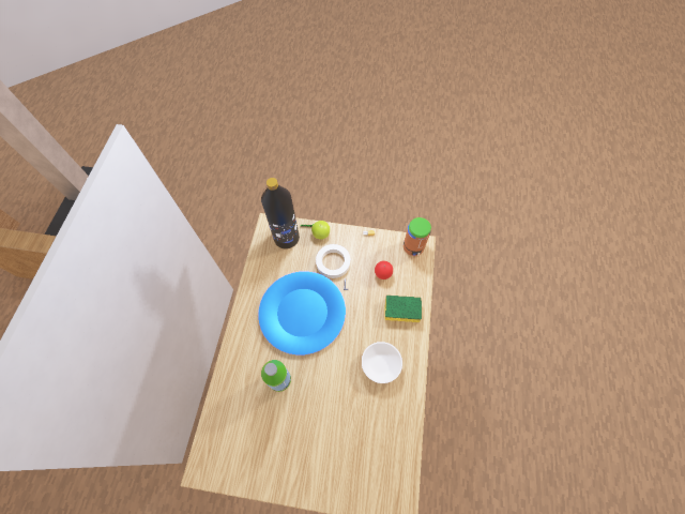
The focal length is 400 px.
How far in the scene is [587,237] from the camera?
2.380 metres

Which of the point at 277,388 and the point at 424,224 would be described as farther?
the point at 424,224

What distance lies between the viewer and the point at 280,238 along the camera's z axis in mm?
1294

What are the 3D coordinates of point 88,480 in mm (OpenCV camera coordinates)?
(-1157, 1016, 1838)

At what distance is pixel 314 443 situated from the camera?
109.6 centimetres

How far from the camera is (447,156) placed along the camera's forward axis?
8.696 feet

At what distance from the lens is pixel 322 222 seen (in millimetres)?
1342

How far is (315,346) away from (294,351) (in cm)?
6.2

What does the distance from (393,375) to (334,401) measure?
0.183 metres

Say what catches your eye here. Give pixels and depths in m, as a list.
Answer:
- bottle (276, 375): 1.042 m
- plate (302, 313): 1.256 m
- jar (416, 236): 1.229 m

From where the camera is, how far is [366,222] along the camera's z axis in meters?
2.434

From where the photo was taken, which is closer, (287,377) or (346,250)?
(287,377)

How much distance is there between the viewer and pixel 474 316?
2169 millimetres

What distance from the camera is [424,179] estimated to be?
2571 millimetres

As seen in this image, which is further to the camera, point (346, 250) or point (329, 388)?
point (346, 250)

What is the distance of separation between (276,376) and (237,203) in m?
1.658

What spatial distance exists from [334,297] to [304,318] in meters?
0.114

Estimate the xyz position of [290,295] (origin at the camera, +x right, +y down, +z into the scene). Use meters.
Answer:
(-0.165, 0.121, 1.283)
